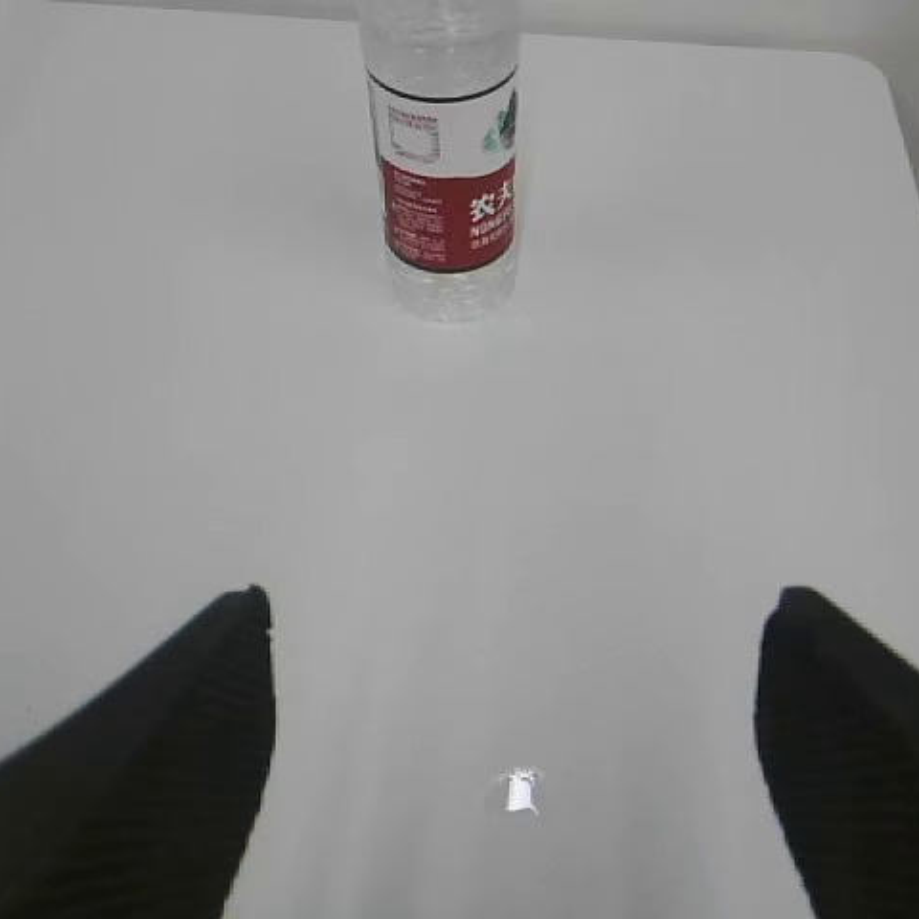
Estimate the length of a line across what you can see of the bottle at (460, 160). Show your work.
Real size ≈ 5.7 cm
Edge pixels: (378, 160), (514, 160)
Size in the image = 514 − 378 = 136 px
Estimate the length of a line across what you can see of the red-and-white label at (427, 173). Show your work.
Real size ≈ 5.6 cm
Edge pixels: (381, 174), (513, 172)
Size in the image = √((513 − 381)² + (174 − 172)²) = 132 px
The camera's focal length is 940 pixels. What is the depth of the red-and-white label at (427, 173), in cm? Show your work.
Depth = focal length × real size / size in the image = 940 × 5.6 / 132 = 39.9 cm
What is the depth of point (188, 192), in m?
0.512
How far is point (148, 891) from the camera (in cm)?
7.9
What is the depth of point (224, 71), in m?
0.582
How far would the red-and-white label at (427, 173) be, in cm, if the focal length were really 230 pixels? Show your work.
Depth = focal length × real size / size in the image = 230 × 5.6 / 132 = 9.8 cm
